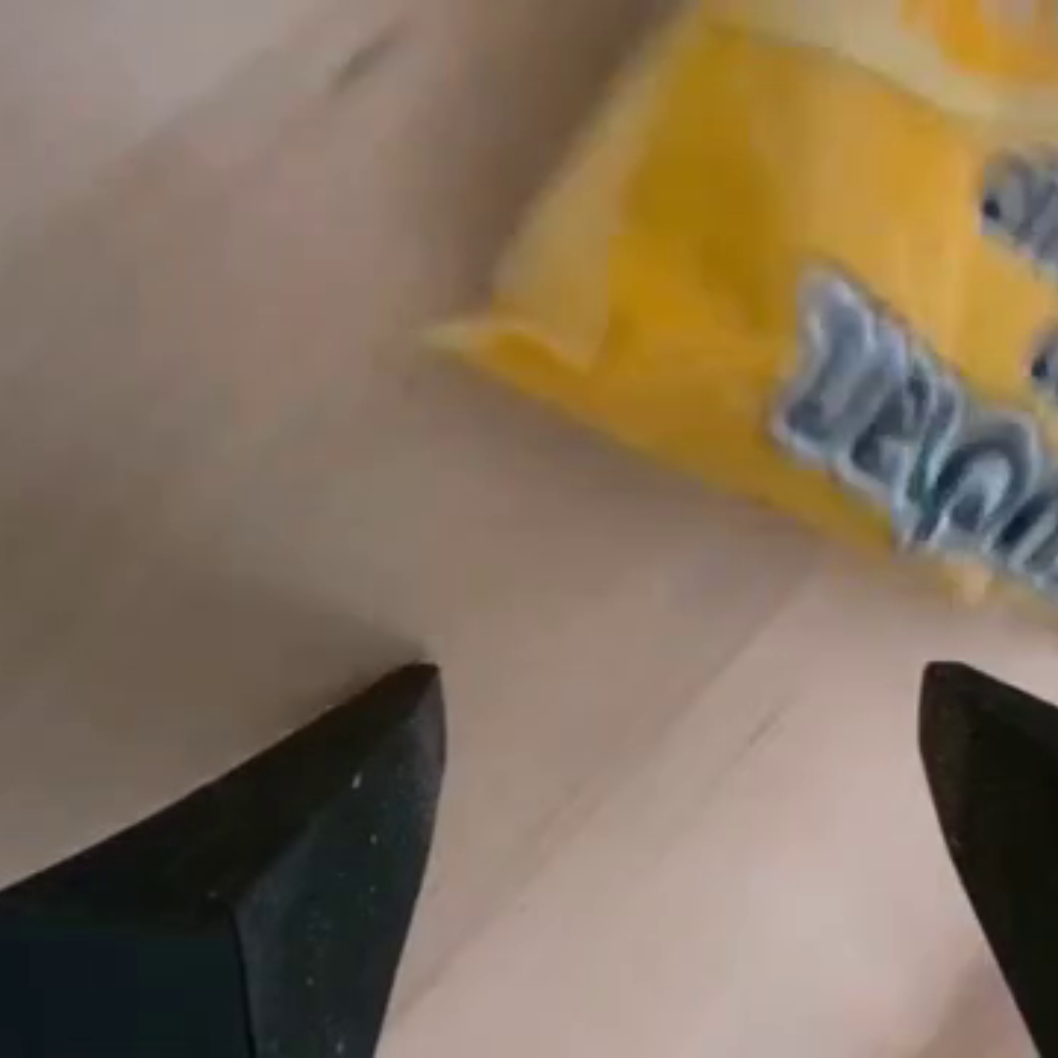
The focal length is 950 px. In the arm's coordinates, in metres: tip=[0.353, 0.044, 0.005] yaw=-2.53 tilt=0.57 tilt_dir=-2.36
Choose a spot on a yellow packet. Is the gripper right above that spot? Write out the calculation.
Yellow packet: pixel (1015, 274)
Where the gripper would land: (622, 654)
Error right in the image ≈ 0.019 m
Error up in the image ≈ 0.046 m
Image right, in the arm's axes = (cos(yaw), sin(yaw)) = (cos(-2.53), sin(-2.53)) = (-0.819, -0.574)
Image up, in the arm's axes = (-sin(yaw), cos(yaw)) = (0.574, -0.819)
Move = error right × image right + error up × image up = 0.019 × (-0.819, -0.574) + 0.046 × (0.574, -0.819) = (0.011, -0.049) m
New position = tip + move = (0.353, 0.044) + (0.011, -0.049) = (0.364, -0.005) m
Distance to move = √(0.011² + (-0.049)²) = 0.050 m
Lined up (within 0.02 m)? 0.050 ≥ 0.02, so no
